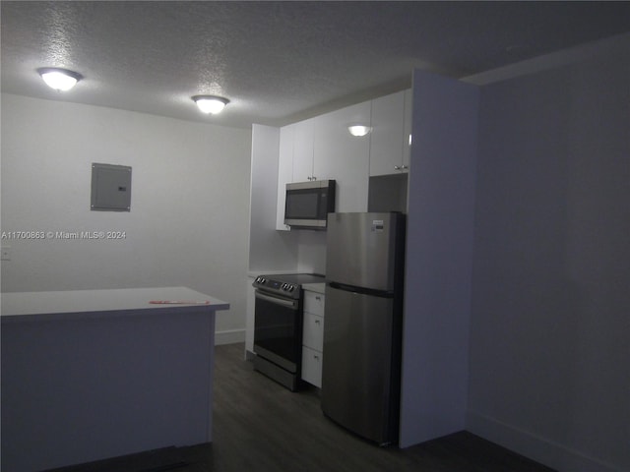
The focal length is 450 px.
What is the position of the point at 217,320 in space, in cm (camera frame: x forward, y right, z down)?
(509, -111, 95)

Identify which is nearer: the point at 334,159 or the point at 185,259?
the point at 334,159

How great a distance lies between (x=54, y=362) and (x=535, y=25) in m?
3.13

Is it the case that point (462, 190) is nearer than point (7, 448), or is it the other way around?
point (7, 448)

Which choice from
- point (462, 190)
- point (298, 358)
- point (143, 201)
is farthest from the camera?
point (143, 201)

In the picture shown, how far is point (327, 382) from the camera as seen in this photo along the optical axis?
326 centimetres

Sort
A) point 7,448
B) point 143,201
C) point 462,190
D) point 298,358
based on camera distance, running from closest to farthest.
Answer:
point 7,448
point 462,190
point 298,358
point 143,201

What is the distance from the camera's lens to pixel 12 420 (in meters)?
2.33

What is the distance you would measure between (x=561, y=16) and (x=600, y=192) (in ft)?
3.17

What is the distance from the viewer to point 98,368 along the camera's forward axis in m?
2.53

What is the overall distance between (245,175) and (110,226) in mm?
1611

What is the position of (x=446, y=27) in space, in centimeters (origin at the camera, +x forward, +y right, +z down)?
(241, 70, -112)

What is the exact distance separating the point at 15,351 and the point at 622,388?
3.20 meters

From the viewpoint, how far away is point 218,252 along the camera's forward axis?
5.14 metres

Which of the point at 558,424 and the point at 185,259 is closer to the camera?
the point at 558,424

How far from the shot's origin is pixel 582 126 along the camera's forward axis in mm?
2598

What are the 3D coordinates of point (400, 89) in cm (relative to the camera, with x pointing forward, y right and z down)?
(362, 69, -118)

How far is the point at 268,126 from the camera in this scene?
4.70 meters

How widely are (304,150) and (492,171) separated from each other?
180 centimetres

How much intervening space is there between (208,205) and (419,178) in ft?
9.49

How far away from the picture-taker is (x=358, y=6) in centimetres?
221

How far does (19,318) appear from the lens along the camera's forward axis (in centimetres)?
217

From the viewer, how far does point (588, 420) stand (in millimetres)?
2529
